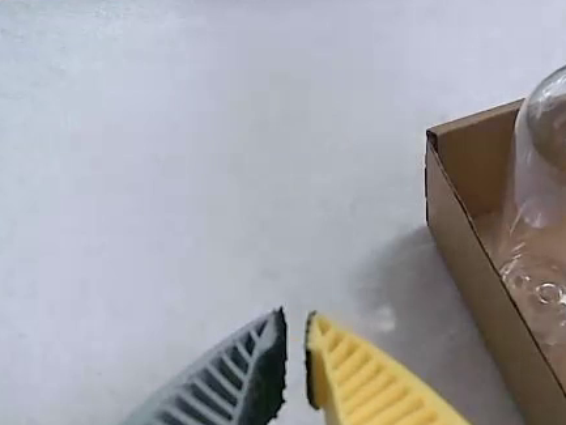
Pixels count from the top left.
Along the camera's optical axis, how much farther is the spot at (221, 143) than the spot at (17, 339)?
5.4 cm
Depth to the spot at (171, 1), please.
38.9 cm
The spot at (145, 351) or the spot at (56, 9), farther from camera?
The spot at (56, 9)
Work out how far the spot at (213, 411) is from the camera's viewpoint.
10.0 cm
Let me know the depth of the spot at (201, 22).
36.7 cm
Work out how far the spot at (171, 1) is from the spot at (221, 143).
14.3 cm
